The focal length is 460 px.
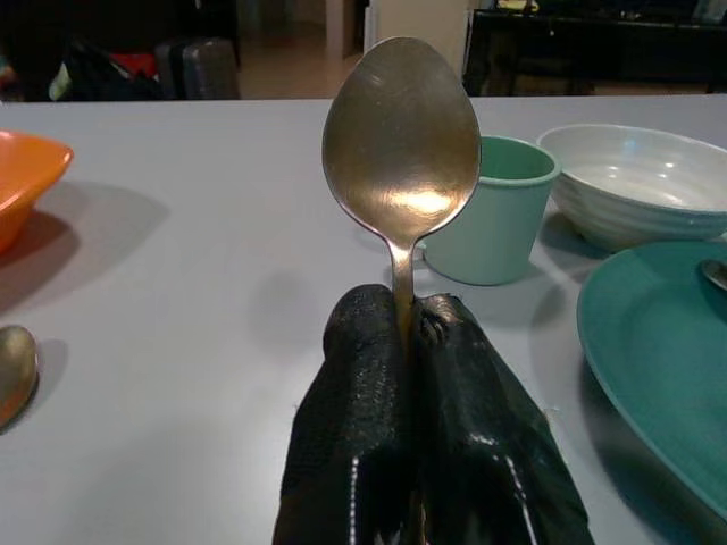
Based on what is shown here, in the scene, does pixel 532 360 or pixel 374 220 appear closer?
pixel 374 220

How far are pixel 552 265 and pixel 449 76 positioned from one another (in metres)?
0.237

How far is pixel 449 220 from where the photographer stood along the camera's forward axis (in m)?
0.120

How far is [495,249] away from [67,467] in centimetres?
25.0

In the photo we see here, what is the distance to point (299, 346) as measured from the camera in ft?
0.863

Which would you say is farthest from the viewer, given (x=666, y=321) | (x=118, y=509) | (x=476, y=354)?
(x=666, y=321)

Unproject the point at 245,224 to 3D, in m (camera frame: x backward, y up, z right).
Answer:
(-0.370, 0.040, -0.097)

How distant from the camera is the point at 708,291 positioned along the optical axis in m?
0.282

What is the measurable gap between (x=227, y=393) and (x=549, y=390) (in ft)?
0.534

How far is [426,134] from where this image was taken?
12.4 centimetres

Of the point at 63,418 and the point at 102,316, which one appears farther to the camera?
the point at 102,316

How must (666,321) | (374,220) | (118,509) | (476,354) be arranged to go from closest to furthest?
(476,354)
(374,220)
(118,509)
(666,321)

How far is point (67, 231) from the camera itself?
0.354m

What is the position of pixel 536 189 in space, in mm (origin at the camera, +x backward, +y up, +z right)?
(-270, 50, 99)

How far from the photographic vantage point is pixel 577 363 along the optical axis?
0.815 ft

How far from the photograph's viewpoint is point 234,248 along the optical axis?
343 mm

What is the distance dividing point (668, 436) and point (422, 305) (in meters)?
0.177

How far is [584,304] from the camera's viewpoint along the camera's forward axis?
0.794ft

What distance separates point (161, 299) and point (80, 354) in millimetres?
56

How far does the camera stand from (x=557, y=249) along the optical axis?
1.144 feet

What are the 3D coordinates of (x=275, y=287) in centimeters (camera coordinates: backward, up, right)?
(-30.6, -0.9, -6.0)

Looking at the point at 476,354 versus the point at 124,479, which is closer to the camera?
the point at 476,354

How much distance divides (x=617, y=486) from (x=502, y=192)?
0.509ft
